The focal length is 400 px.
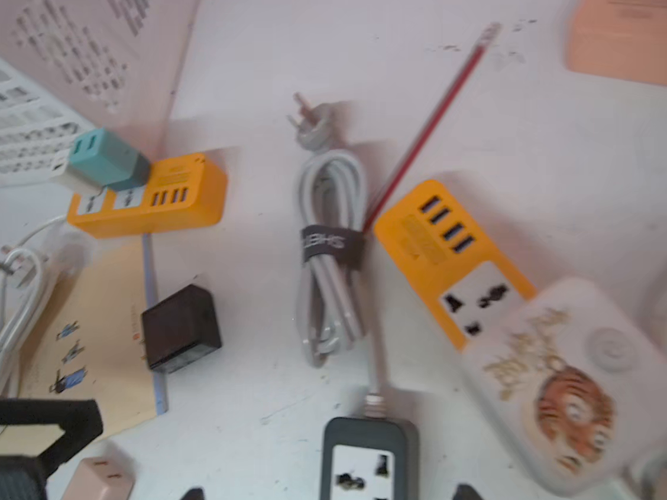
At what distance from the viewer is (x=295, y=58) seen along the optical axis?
0.38 m

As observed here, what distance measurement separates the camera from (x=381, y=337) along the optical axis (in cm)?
25.8

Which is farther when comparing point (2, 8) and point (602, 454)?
point (2, 8)

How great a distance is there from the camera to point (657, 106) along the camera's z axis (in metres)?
0.24

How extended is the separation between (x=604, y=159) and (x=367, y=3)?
23.5 cm

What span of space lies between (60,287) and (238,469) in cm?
27.0

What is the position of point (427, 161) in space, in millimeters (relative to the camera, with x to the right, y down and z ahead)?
(67, -58, 291)

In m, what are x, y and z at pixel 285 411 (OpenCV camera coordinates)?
(-0.033, 0.104, 0.265)

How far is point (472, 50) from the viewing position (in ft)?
1.01

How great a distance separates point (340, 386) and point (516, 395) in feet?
0.45

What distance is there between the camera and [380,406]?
0.762ft

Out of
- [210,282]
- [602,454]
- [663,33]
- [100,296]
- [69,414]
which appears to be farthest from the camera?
[100,296]

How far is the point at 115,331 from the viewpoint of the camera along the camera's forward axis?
34.7 cm

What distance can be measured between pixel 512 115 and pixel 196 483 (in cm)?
32.5

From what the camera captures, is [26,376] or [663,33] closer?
[663,33]

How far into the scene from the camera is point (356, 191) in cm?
27.7

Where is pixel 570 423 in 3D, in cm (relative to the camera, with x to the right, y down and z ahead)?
(8.0, 5.5, 13.1)

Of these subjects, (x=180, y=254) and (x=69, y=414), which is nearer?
(x=69, y=414)

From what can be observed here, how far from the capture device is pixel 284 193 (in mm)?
328

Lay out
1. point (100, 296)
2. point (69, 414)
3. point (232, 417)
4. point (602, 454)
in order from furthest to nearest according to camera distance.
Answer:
1. point (100, 296)
2. point (232, 417)
3. point (69, 414)
4. point (602, 454)

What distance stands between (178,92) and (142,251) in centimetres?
16.6

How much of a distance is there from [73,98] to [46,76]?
22 millimetres

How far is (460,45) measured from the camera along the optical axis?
1.032ft
